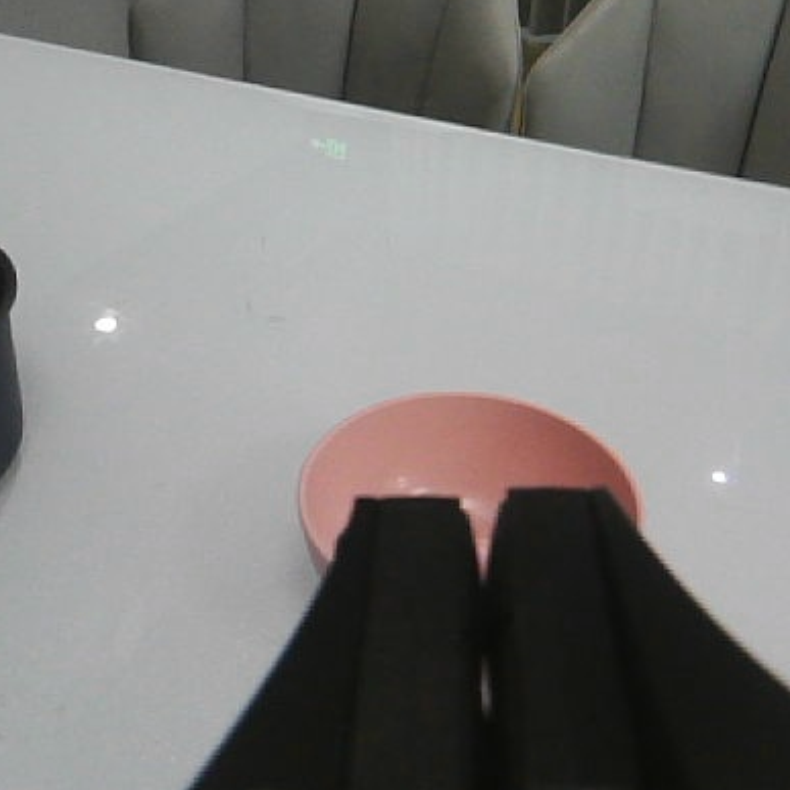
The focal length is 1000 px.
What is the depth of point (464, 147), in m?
0.893
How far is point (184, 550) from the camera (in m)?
0.434
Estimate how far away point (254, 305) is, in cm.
62.1
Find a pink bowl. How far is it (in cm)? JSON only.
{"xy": [468, 446], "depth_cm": 44.4}
